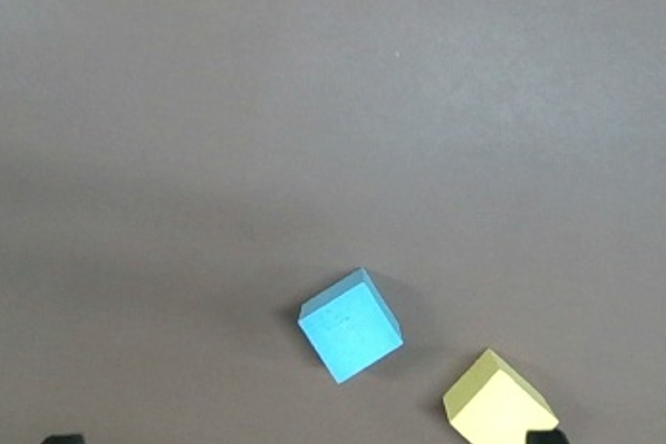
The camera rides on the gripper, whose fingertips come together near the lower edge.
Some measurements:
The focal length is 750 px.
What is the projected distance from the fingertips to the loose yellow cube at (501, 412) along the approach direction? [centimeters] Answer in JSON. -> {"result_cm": 39.1}
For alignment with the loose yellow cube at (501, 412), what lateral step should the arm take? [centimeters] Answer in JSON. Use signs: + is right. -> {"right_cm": 12.6}
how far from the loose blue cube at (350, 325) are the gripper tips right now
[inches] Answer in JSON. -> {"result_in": 16.4}
